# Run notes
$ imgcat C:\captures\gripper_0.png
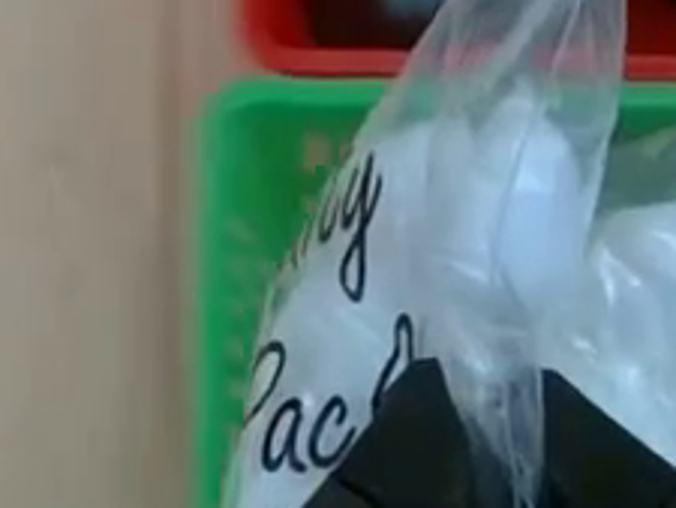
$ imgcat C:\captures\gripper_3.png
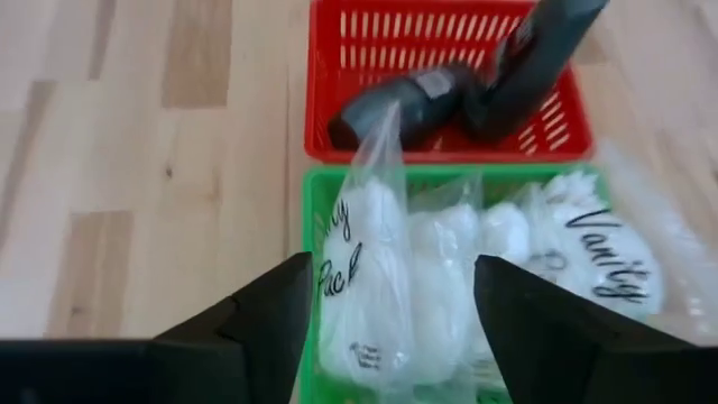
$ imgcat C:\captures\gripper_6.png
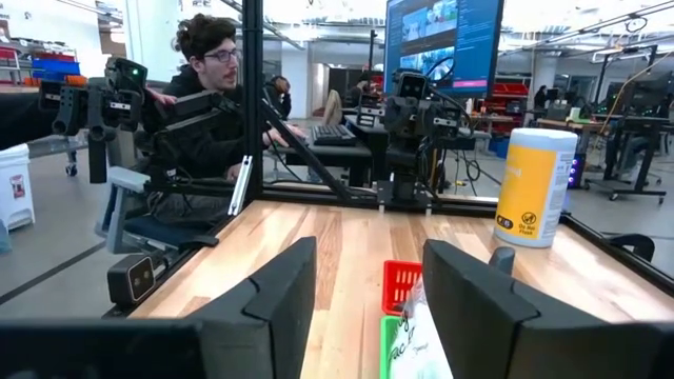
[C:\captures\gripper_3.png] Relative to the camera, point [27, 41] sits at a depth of 10.2 in.
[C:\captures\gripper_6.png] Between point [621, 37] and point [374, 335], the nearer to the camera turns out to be point [374, 335].
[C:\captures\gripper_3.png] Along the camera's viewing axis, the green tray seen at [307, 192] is 6.8 in out.
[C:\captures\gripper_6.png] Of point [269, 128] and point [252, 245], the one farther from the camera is point [269, 128].
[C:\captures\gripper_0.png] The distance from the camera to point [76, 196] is 8.5 in.
